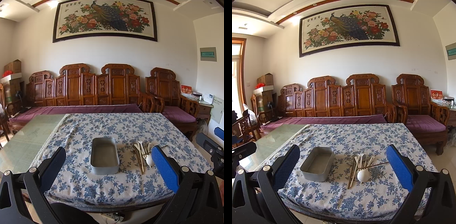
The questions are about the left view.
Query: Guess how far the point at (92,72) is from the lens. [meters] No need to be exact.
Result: It's 1.60 m away.
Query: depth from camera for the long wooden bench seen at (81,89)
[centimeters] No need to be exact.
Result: Roughly 159 cm from the viewpoint.
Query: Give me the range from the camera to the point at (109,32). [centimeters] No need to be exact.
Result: Approximately 137 cm.
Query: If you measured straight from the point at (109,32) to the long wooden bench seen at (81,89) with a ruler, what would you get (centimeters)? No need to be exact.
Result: approx 105 cm
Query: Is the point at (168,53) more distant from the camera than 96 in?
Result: no
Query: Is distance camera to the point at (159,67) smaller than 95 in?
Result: yes
